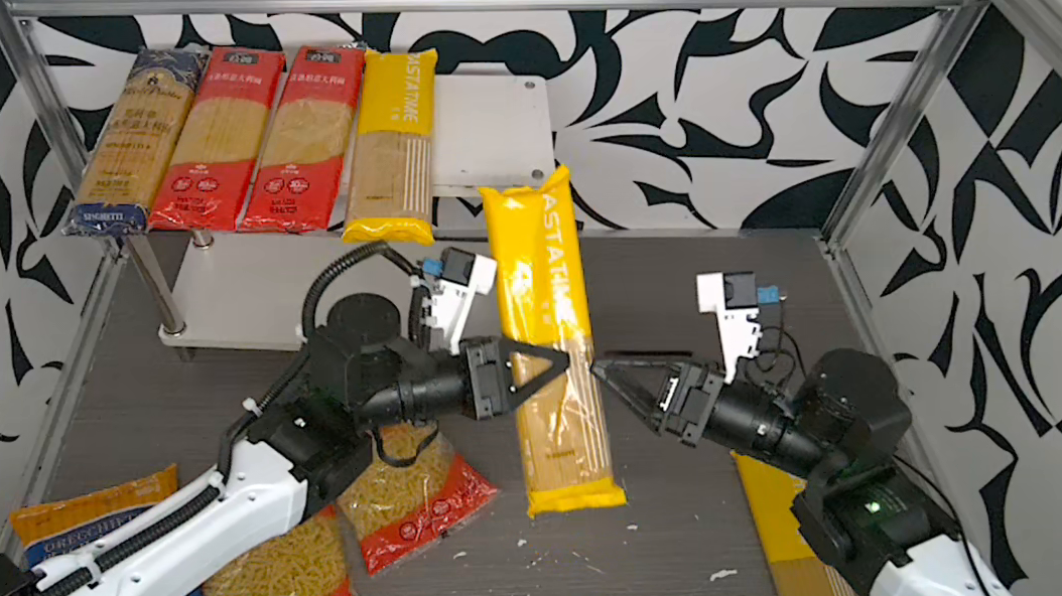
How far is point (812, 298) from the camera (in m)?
1.213
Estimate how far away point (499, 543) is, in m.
0.914
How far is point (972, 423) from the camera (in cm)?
97.7
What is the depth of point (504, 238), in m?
0.681
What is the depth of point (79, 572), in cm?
44.7
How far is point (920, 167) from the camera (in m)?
1.087
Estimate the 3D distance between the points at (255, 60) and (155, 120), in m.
0.147
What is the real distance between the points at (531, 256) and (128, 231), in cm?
39.3
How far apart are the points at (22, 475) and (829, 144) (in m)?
1.259
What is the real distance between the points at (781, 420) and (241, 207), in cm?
53.3
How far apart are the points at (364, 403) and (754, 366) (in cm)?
32.1
